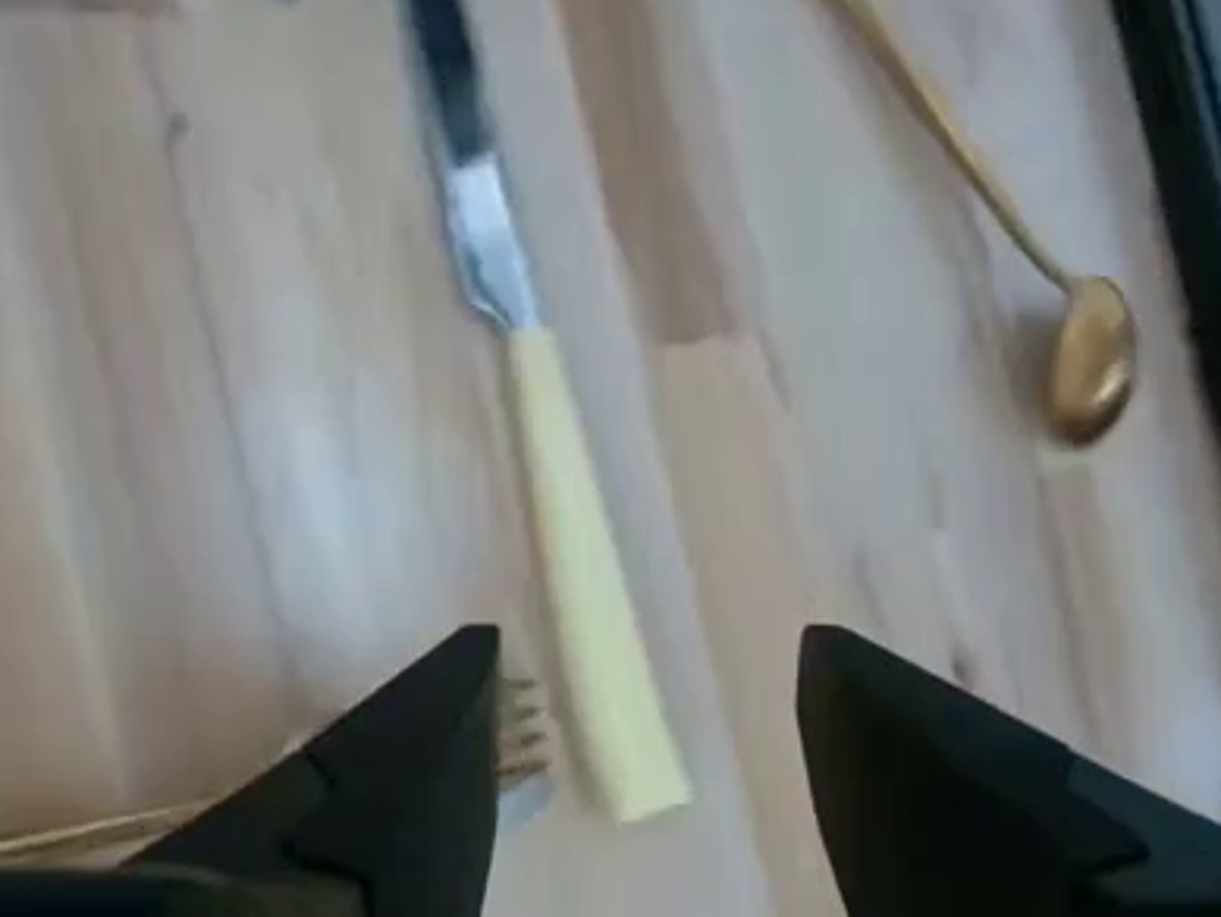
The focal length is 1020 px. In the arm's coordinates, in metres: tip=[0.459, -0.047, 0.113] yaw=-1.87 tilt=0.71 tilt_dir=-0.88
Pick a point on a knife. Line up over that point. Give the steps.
Knife: at (541, 472)
Spot straight below the gripper: (384, 692)
Error right in the picture: about 0.034 m
Error up in the picture: about 0.049 m
Picture right, in the arm's axes = (cos(yaw), sin(yaw)) = (cos(-1.87), sin(-1.87)) = (-0.295, -0.956)
Picture up, in the arm's axes = (-sin(yaw), cos(yaw)) = (0.956, -0.295)
Move = error right * picture right + error up * picture up = 0.034 * (-0.295, -0.956) + 0.049 * (0.956, -0.295) = (0.037, -0.047) m
Goal = tip + move = (0.459, -0.047) + (0.037, -0.047) = (0.496, -0.094) m
Length of the move = sqrt(0.037^2 + (-0.047)^2) = 0.060 m
Lined up to begin with (within 0.02 m)? 0.060 >= 0.02, so no
